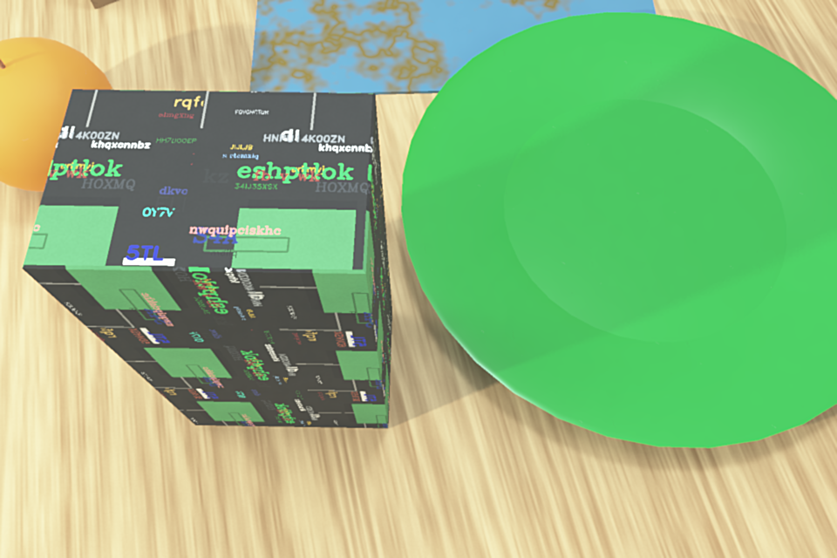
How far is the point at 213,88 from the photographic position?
444 mm

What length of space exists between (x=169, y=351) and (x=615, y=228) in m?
0.244

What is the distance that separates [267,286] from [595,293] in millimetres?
218

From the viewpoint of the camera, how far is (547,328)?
0.364 meters

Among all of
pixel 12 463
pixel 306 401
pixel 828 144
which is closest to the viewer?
pixel 306 401

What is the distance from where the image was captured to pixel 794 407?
33.9 centimetres

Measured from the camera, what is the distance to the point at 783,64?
42.7 centimetres

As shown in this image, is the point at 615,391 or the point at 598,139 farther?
the point at 598,139

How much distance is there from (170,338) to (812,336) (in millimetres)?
301

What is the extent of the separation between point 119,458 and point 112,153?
189 millimetres

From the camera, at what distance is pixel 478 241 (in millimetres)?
385

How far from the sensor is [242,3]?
47.4 centimetres

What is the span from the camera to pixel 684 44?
1.436ft

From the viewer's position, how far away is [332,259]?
199 millimetres

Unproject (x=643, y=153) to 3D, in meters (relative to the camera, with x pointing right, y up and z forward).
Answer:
(0.129, 0.072, 0.416)

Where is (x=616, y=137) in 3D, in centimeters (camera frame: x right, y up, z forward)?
(11.5, 8.2, 42.1)

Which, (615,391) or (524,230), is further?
(524,230)
